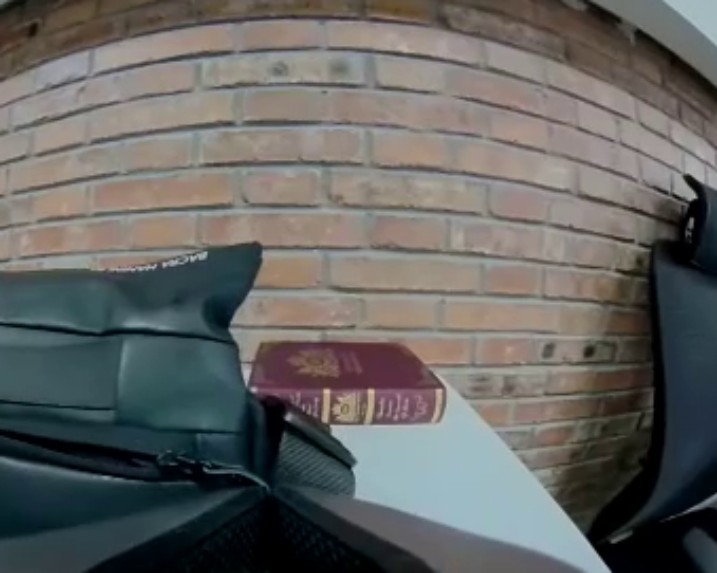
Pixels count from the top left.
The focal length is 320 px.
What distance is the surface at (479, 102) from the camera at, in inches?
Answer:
Depth: 18.4 in.
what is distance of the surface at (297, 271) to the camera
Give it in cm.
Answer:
It's 45.1 cm away.
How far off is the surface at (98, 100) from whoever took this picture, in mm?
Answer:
Depth: 357 mm.
